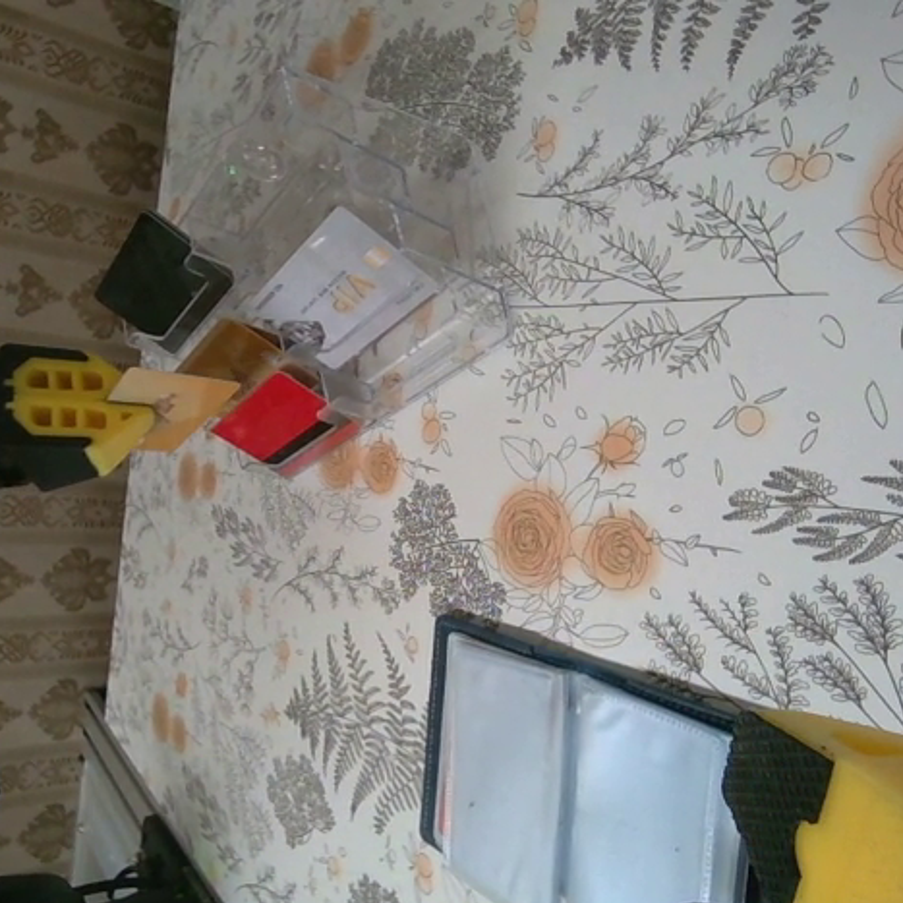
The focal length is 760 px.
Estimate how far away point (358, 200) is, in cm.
31.3
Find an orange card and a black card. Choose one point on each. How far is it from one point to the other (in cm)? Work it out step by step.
Orange card: pixel (176, 401), depth ≈ 37.6 cm
Black card: pixel (163, 271), depth ≈ 39.5 cm
Difference in the image plane ≈ 7.0 cm
Depth difference = 39.5 − 37.6 = 1.9 cm
Distance = √(difference in the image plane² + depth difference²) = √(7.0² + 1.9²) = 7.3 cm
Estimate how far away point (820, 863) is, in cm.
7.7
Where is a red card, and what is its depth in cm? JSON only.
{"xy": [273, 410], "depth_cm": 40.9}
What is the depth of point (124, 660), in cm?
70.8
